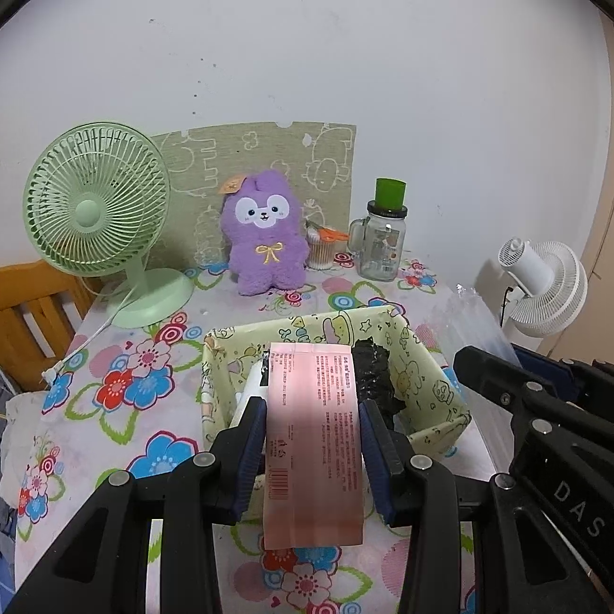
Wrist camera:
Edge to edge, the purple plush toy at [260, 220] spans 0.121 m.
